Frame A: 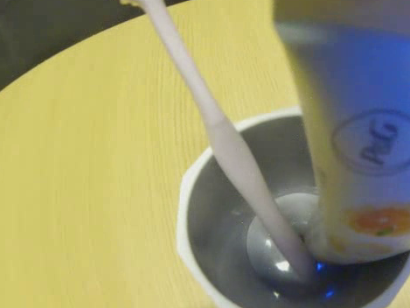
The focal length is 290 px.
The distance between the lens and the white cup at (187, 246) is 93 millimetres.
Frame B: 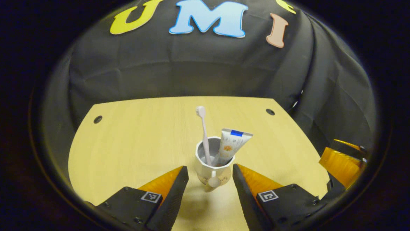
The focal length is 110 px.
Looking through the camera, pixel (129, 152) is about 298 millimetres away.
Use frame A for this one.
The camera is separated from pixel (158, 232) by 206 millimetres.
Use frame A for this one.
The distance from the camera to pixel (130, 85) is 288 millimetres.
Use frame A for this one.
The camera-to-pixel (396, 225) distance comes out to 48 millimetres.
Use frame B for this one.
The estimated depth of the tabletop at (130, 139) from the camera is 342 millimetres.
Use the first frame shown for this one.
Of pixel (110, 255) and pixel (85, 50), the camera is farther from pixel (85, 50).
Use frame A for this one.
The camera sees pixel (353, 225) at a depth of 55 millimetres.
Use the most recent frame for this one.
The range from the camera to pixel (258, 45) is 482 millimetres.
